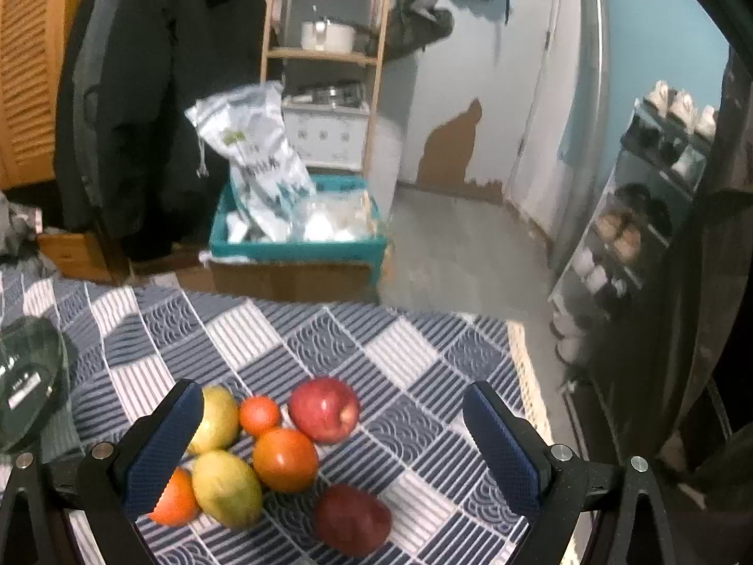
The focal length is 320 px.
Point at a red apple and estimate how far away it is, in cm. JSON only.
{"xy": [323, 407], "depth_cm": 28.8}
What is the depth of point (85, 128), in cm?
47.0
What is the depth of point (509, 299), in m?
1.08
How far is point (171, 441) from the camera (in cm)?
8.2
